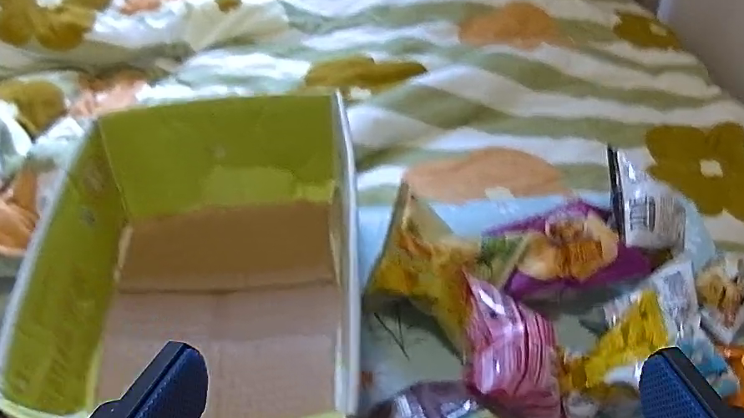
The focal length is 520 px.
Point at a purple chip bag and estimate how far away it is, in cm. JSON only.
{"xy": [574, 249], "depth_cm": 43.1}
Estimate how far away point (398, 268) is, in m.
0.419
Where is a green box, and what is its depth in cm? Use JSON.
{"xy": [202, 223], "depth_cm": 50.7}
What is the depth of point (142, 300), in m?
0.436
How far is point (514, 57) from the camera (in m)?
1.022
